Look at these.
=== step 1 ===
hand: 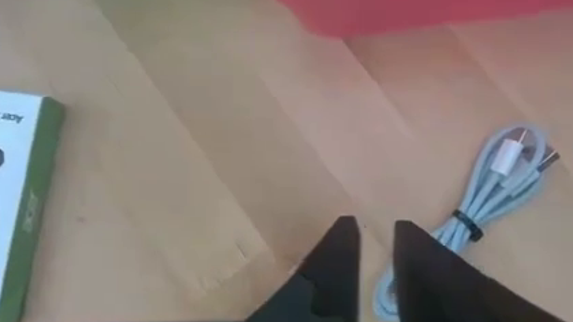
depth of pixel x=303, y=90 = 224 millimeters
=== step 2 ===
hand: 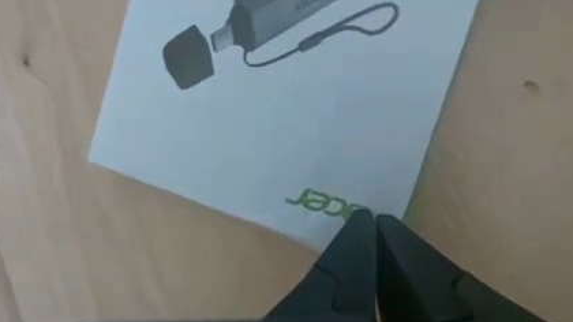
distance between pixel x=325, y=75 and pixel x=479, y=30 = 40 millimeters
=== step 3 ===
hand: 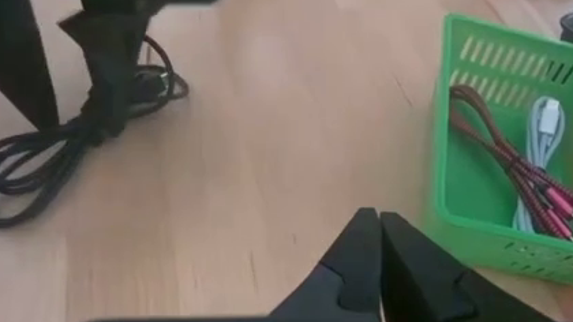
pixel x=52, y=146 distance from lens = 247 millimeters
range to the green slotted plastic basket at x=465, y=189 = 253 millimeters
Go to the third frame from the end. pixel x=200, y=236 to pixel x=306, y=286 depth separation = 156 millimeters
